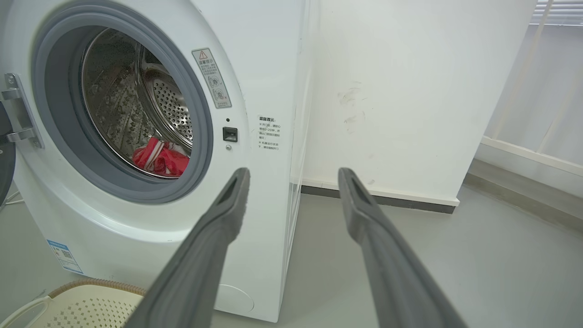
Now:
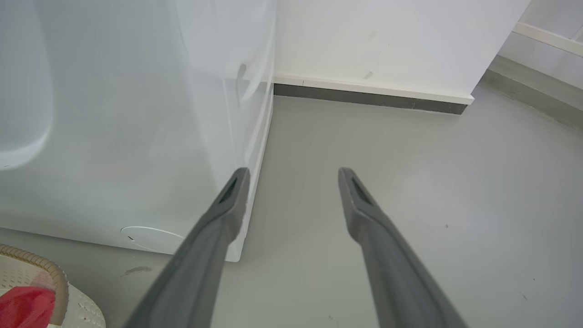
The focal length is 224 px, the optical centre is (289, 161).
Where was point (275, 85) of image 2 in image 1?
[302, 186]
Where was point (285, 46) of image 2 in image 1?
[310, 161]
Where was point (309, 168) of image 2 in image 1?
[328, 253]
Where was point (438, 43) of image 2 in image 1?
[420, 163]
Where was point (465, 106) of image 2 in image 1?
[454, 207]
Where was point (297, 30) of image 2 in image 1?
[319, 152]
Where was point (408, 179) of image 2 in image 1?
hidden
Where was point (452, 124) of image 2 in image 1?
[445, 221]
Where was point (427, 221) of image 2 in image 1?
hidden
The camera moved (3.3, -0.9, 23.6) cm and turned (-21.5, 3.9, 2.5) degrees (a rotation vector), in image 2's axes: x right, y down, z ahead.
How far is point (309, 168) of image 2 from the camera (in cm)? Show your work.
In image 1: (328, 253)
Lens distortion: small
Without the rotation = (328, 253) rotated by (21.5, -3.9, -2.5) degrees = (312, 163)
Shift in y = 163 − 168 = -5 px, too small to triangulate
Depth by eye ≈ 58.2 cm
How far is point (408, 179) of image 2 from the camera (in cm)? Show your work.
In image 1: hidden, so can't triangulate
Depth by eye ≈ 57.0 cm
